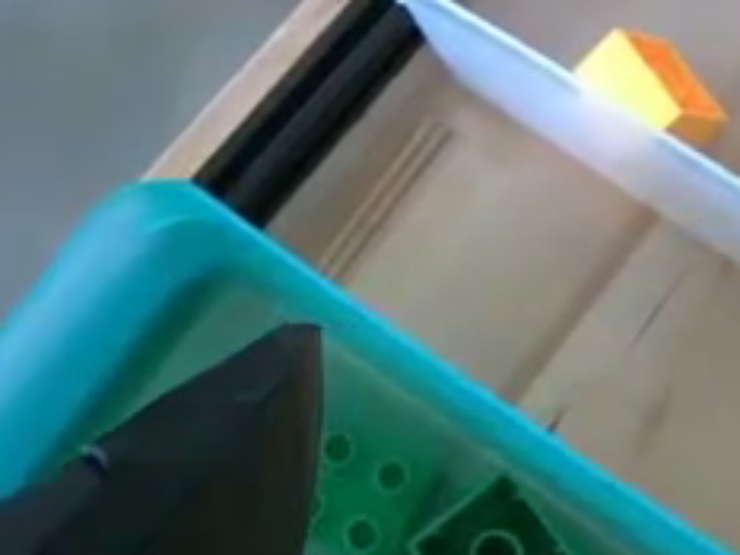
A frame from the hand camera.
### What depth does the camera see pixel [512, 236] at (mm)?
306 mm

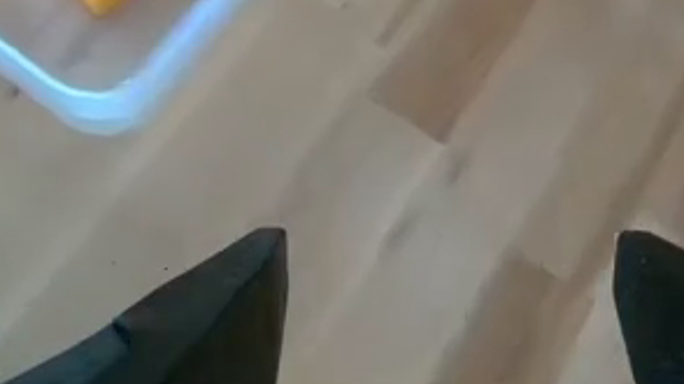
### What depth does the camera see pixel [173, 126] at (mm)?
293 mm

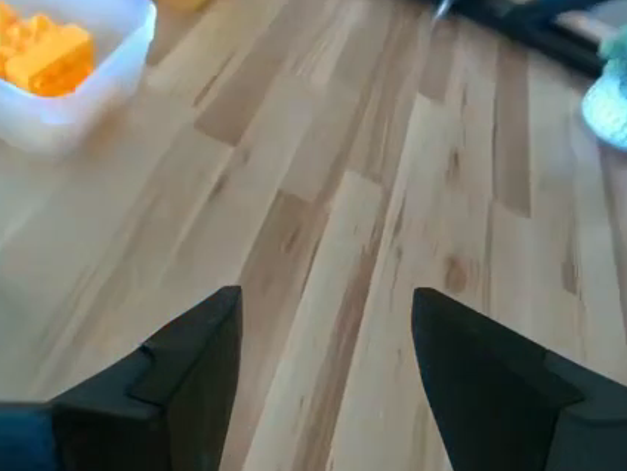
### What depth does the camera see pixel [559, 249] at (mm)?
440 mm

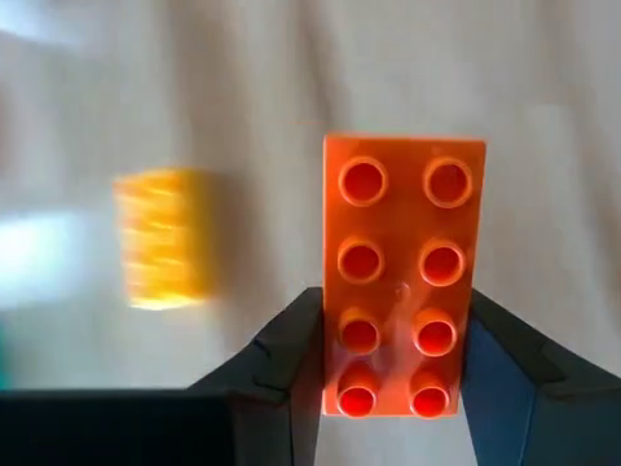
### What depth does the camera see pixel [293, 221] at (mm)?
201 mm

